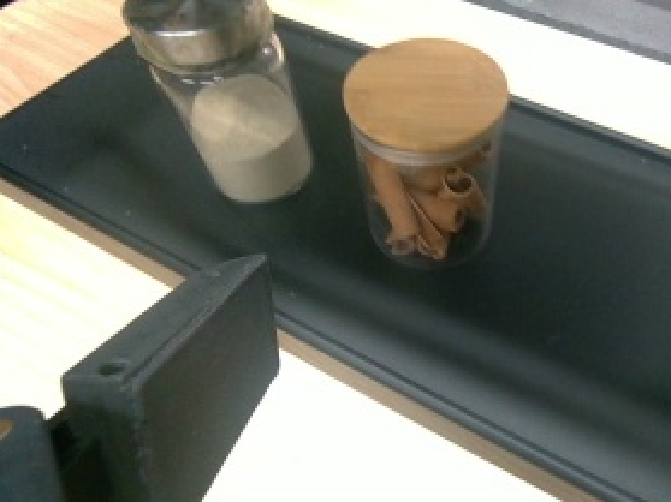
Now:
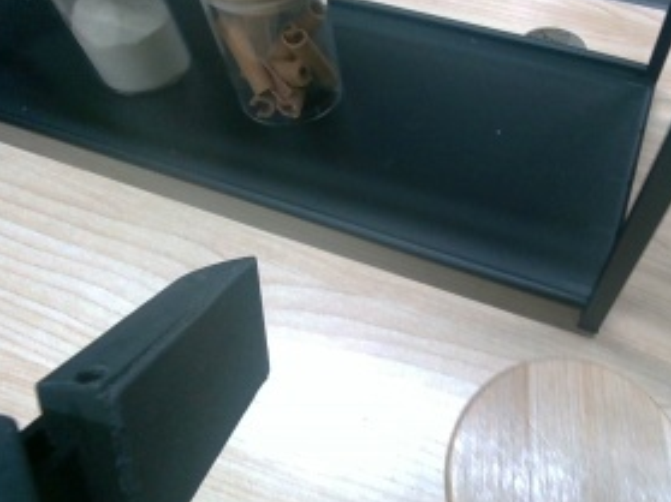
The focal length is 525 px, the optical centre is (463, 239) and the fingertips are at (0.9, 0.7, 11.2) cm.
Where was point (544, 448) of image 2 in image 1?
out of view
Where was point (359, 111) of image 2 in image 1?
[510, 251]
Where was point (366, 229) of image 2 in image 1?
[521, 442]
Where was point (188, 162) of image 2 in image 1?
[308, 311]
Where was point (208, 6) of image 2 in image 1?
[362, 146]
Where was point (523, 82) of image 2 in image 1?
out of view
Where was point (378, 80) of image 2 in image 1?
[531, 207]
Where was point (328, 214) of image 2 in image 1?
[480, 414]
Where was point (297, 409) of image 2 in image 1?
out of view
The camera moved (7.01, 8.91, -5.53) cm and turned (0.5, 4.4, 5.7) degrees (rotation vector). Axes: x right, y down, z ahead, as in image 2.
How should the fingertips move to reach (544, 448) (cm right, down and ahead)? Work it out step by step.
Same point in image 1: out of view, so can't triangulate
Estimated depth: about 14.3 cm
Right of the camera = (x - centre x) * depth / focal length = (544 - 463) * 14.3 / 525 = 2.2 cm
Down from the camera = (y - centre y) * depth / focal length = (448 - 239) * 14.3 / 525 = 5.7 cm
Offset = (right, down, depth) - fingertips = (2.2, 5.7, 14.3) - (0.9, 0.7, 11.2) = (1.3, 5.0, 3.1) cm
Would closing now pinch that exact spot? no
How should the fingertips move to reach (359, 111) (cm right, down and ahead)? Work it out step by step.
Same point in image 1: (510, 251)
Lens distortion: small
Corrected for the turn = (510, 251) rotated by (-0.5, -4.4, -5.7) degrees = (471, 253)
Shift in y = 253 - 111 = 142 px
Pixels from centre = 253 - 239 = 14 px
Depth = (focal length * move down - pixels from centre * move ahead) / shift = (525 * 8.91 - 14 * (-5.53)) / 142 = (4677.75 - (-77.42)) / 142 = 4755.17 / 142 = 33.5 cm
Right of the camera = (x - centre x) * depth / focal length = (359 - 463) * 33.5 / 525 = -6.6 cm
Down from the camera = (y - centre y) * depth / focal length = (111 - 239) * 33.5 / 525 = -8.2 cm
Offset = (right, down, depth) - fingertips = (-6.6, -8.2, 33.5) - (0.9, 0.7, 11.2) = (-7.5, -8.9, 22.3) cm
Would closing now pinch that exact spot? no
